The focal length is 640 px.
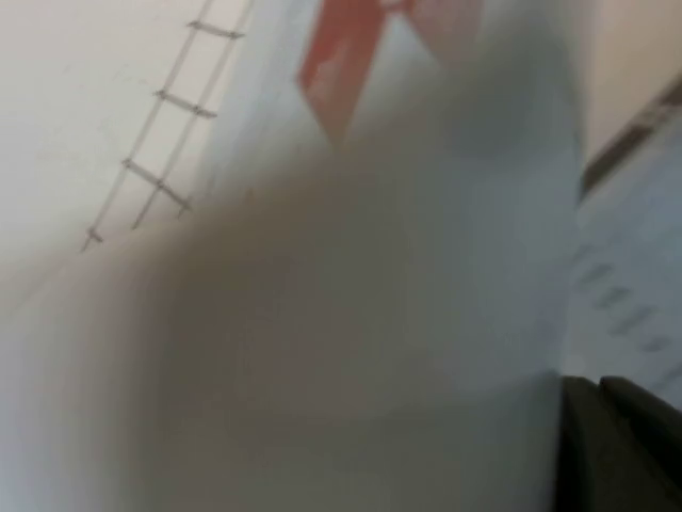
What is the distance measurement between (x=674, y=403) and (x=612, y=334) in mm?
26

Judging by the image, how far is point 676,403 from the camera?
17.1cm

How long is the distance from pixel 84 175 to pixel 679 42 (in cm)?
32.4

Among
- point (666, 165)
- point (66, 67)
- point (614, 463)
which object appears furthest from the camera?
point (66, 67)

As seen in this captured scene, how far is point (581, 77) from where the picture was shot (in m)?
0.23

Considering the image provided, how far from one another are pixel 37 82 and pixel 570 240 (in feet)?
1.03

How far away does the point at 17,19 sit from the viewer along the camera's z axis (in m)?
0.37

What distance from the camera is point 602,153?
0.22 meters

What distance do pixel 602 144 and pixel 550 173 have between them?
0.02m

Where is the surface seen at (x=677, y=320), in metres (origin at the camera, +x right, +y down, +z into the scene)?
(0.093, 0.015, 0.178)

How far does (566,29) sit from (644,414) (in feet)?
0.63

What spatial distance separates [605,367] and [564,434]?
0.10 m

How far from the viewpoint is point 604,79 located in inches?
8.91

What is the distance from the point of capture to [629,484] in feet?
0.25

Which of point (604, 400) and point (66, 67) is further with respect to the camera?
point (66, 67)

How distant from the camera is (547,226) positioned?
0.23 m

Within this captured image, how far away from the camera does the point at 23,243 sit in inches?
15.60

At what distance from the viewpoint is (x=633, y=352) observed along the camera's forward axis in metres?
0.18

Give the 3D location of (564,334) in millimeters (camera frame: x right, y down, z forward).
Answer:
(71, 22, 203)

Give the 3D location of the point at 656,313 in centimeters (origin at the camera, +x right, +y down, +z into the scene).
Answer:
(9.0, 1.4, 18.3)

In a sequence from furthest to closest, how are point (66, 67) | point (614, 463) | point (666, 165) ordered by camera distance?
point (66, 67), point (666, 165), point (614, 463)

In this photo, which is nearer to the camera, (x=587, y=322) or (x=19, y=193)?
(x=587, y=322)

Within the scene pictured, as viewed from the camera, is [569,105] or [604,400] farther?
[569,105]
